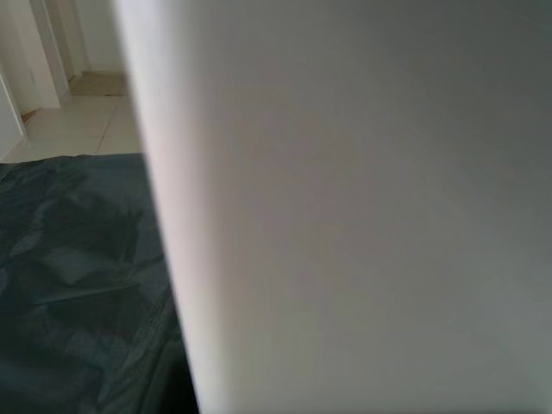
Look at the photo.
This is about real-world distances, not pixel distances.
spatial distance the spot at pixel column 12, row 312 to the spot at pixel column 47, row 220: 11 centimeters
nearer to lens (the spot at pixel column 47, row 220 / the spot at pixel column 40, row 265): the spot at pixel column 40, row 265
the spot at pixel column 17, row 286 compared to the spot at pixel column 159, row 222, nearer: the spot at pixel column 17, row 286
the spot at pixel column 40, row 265 ↔ the spot at pixel column 159, row 222 distance: 10 centimeters
nearest to cam (the spot at pixel column 59, row 208|the spot at pixel column 70, row 302): the spot at pixel column 70, row 302
camera-to-spot at pixel column 12, row 312 distance: 25 centimeters
distance between the spot at pixel column 70, row 302 and the spot at pixel column 17, row 286: 5 centimeters
